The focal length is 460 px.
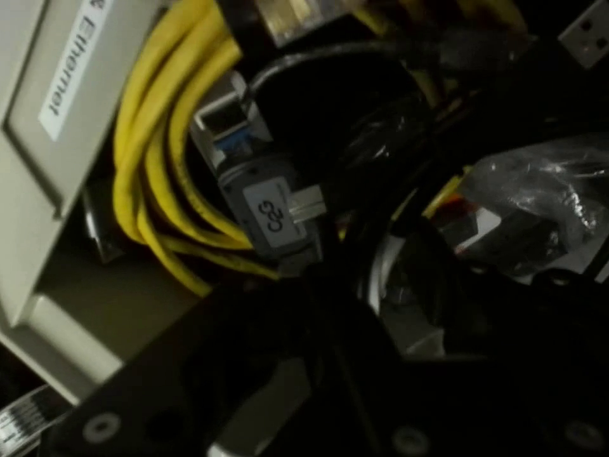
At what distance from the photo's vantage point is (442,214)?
0.808ft

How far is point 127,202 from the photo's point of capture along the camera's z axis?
0.457ft

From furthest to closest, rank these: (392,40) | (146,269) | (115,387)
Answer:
(146,269)
(392,40)
(115,387)

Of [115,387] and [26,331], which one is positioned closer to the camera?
[115,387]

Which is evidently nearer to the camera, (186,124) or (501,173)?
(186,124)

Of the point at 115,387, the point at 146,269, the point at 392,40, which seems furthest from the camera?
the point at 146,269

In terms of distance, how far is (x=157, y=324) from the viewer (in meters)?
0.17

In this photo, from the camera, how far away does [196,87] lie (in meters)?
0.12

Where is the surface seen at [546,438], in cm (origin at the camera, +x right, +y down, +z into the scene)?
(3.7, 3.2, 7.1)

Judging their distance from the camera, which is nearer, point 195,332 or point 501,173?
point 195,332

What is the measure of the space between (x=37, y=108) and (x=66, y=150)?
0.066 feet

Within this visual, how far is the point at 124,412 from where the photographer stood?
0.271 feet

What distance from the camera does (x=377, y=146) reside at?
0.471 ft

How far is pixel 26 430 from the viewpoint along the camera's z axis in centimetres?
25.3

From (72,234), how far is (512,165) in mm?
204

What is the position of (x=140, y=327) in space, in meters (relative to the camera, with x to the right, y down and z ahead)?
(-0.059, 0.035, 0.167)

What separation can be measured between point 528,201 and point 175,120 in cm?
18.9

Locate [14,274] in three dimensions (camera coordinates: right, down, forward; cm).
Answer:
(-9.6, 1.5, 15.5)

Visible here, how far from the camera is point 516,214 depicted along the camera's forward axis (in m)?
0.24

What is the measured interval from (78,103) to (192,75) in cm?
4.1

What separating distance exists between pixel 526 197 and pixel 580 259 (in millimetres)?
43

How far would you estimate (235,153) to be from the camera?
13.4 centimetres

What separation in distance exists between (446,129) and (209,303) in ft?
0.27
